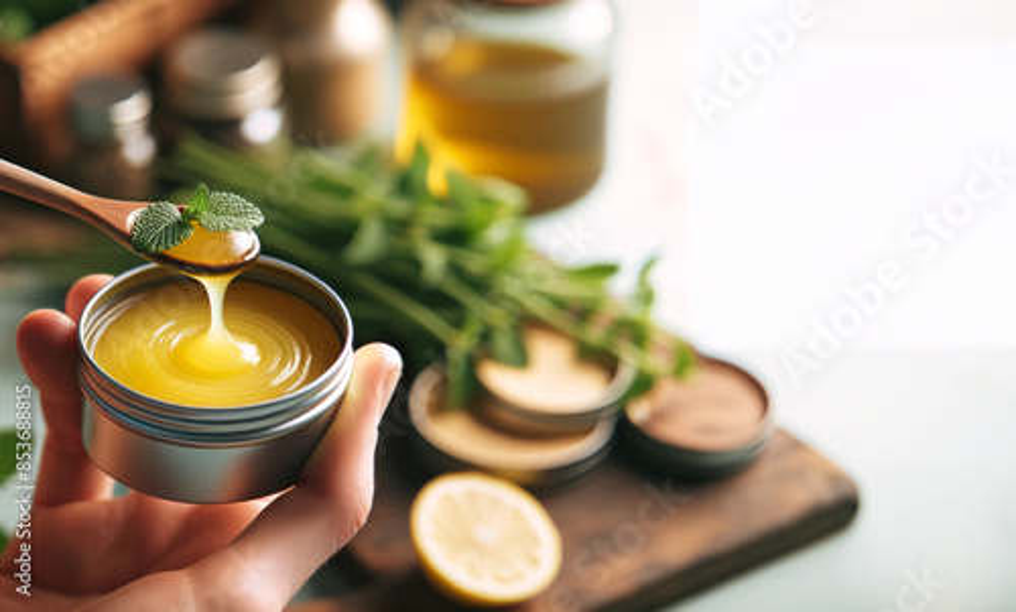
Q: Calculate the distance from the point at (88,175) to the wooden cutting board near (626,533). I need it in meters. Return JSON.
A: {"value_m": 0.281}
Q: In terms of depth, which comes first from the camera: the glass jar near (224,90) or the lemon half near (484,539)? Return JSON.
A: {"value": "lemon half"}
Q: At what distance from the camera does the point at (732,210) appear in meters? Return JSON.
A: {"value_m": 0.942}
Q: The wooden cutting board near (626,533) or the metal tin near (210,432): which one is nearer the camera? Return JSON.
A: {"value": "metal tin"}
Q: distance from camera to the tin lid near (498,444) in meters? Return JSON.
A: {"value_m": 0.790}
